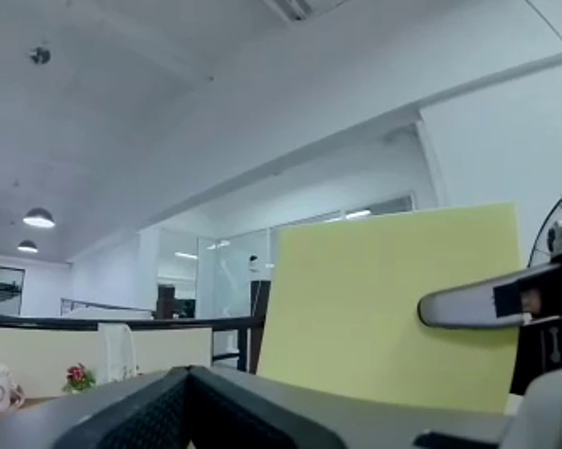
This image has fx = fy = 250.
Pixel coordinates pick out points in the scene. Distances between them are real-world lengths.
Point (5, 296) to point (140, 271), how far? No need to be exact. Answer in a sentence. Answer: Measured point to point, point (5, 296) and point (140, 271) are 3.96 m apart.
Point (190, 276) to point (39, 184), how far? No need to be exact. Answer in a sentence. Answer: Measured point to point, point (190, 276) and point (39, 184) are 3.50 m apart.
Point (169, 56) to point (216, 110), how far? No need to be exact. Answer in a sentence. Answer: Measured point to point, point (169, 56) and point (216, 110) are 0.76 m apart.
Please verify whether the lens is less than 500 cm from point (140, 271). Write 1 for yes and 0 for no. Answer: 1
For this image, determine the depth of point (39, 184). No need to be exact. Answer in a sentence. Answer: Point (39, 184) sits 3.27 m from the camera.
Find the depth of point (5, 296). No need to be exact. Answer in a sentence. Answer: The estimated depth of point (5, 296) from the camera is 3.27 m.
